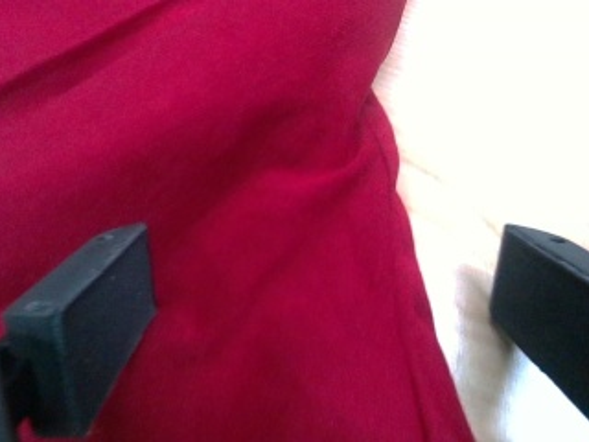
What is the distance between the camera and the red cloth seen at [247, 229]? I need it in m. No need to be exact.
The red cloth seen at [247, 229] sits about 0.12 m away.
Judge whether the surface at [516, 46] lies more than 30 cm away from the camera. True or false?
false
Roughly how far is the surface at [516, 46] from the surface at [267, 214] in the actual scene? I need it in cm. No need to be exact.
About 12 cm, straight-line.
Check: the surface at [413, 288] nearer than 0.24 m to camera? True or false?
true
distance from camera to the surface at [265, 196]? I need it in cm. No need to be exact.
Somewhere near 12 cm.
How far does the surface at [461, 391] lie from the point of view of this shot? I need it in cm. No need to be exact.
That's 9 cm.
